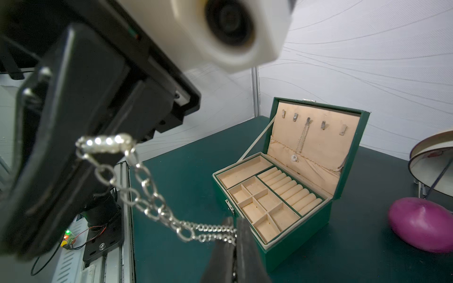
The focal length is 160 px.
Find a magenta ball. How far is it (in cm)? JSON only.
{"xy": [416, 230], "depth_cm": 26.0}
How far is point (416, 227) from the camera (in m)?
0.26
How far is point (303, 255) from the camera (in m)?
0.29
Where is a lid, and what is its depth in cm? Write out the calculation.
Position in the image: (315, 147)
Edges: (270, 128), (354, 156)
Size in pixels = √((354 − 270)² + (156 − 128)²) = 89 px
True size ≈ 21.1 cm
Distance = focal length × true size ÷ size in pixels = 160 × 21.1 ÷ 89 = 37.9 cm
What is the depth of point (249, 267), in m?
0.06
